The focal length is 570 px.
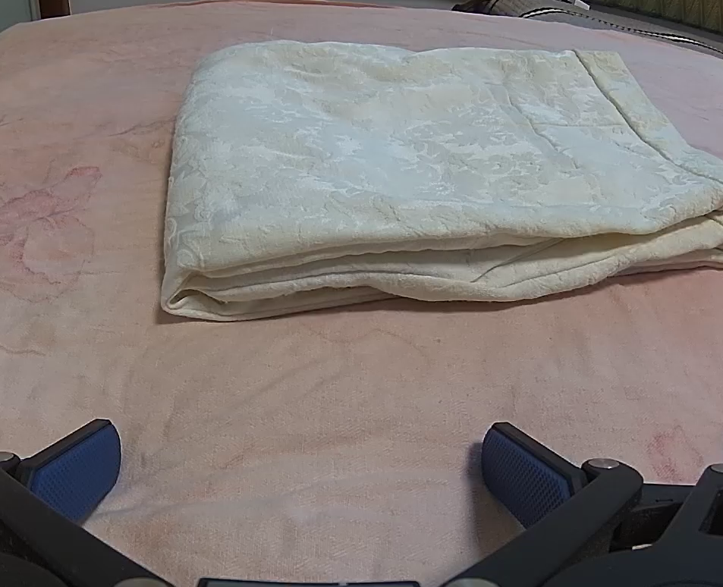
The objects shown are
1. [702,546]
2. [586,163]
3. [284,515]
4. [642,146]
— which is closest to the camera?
[702,546]

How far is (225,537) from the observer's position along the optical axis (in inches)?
4.64

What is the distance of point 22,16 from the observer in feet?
3.835

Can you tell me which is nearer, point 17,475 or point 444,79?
point 17,475

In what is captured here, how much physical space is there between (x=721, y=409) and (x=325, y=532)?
0.131m

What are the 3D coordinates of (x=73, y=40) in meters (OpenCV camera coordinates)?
(-0.289, -0.263, 0.488)

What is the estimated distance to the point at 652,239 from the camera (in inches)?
8.17

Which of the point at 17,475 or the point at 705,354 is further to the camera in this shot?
the point at 705,354

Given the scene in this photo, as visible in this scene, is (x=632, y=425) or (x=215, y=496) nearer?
(x=215, y=496)

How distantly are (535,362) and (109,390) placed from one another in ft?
0.415

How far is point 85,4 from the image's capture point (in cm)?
131.1

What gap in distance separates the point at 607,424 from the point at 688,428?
0.097 feet

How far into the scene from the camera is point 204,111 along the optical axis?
23.1 centimetres

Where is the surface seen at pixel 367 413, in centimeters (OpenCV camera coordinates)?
(0.2, 3.2, 15.1)

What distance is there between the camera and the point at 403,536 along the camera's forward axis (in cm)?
12.3

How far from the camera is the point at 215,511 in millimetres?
123

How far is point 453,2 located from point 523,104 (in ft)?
4.074

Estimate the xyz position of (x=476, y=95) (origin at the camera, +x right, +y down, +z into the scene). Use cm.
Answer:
(6.4, -10.8, 29.6)

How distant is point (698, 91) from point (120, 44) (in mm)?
602

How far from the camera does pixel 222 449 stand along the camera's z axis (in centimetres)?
13.8

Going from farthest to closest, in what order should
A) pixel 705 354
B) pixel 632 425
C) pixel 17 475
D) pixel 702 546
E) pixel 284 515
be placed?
pixel 705 354 > pixel 632 425 > pixel 284 515 > pixel 17 475 > pixel 702 546

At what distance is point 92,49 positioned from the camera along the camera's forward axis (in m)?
0.453

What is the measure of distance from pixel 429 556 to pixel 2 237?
0.667ft
